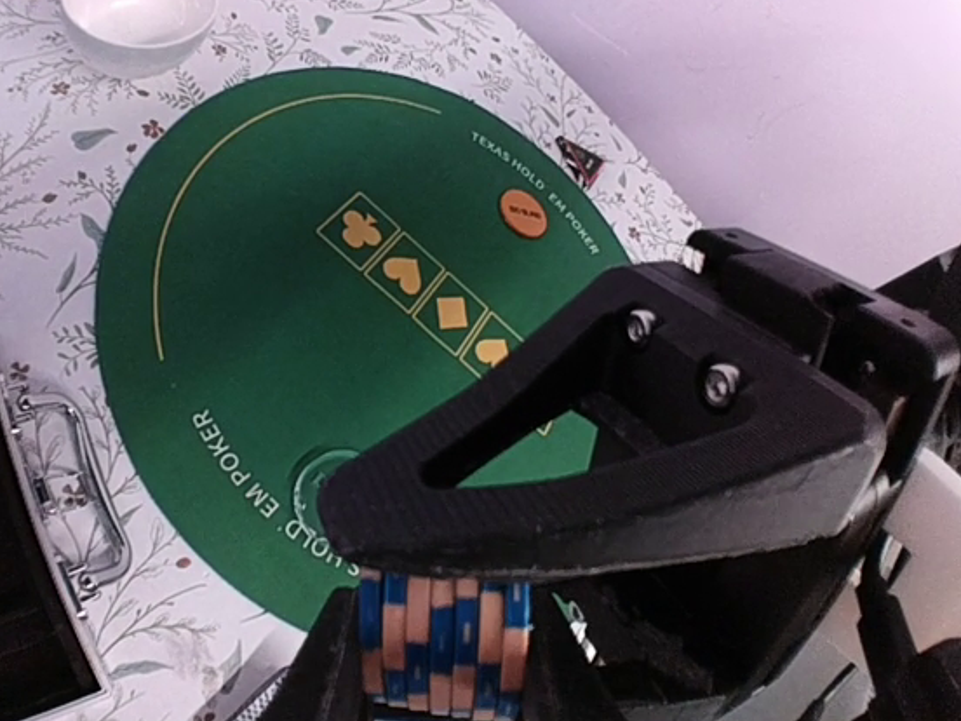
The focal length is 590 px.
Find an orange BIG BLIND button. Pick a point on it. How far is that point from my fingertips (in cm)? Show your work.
Where the fingertips would meet: pixel (442, 614), depth ≈ 9.4 cm
Orange BIG BLIND button: pixel (521, 209), depth ≈ 52.3 cm
Forward = object depth − fingertip depth = 52.3 − 9.4 = 42.9 cm
Right of the fingertips ≈ 7.2 cm
Down from the fingertips ≈ -14.5 cm
Straight-line distance = √(forward² + right² + down²) = √(42.9² + 7.2² + (-14.5)²) = 45.9 cm
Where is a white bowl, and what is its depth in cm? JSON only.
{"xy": [138, 7], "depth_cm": 37.3}
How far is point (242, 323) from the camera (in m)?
0.353
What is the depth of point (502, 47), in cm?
64.3
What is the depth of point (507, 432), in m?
0.095
